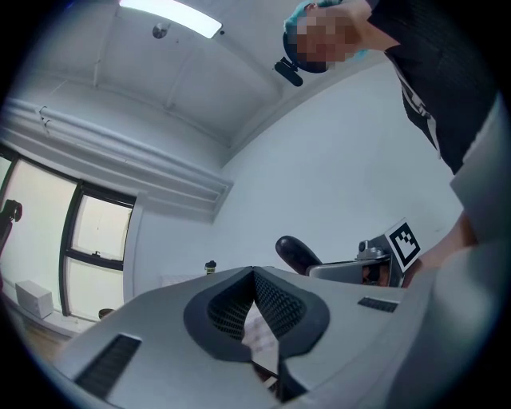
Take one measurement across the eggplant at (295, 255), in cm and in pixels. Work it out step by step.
Real size ~ 4.2 cm
Endpoints: (287, 264), (306, 245)
Apparent size = sqrt((306 - 287)**2 + (264 - 245)**2) = 27 px
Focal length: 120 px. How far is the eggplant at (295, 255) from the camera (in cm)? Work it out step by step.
Distance = focal length * real size / apparent size = 120 * 4.2 / 27 = 18.7 cm
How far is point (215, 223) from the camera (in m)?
1.619
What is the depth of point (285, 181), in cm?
96.8
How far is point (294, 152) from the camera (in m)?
0.974
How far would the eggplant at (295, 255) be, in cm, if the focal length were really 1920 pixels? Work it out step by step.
Distance = focal length * real size / apparent size = 1920 * 4.2 / 27 = 298.7 cm
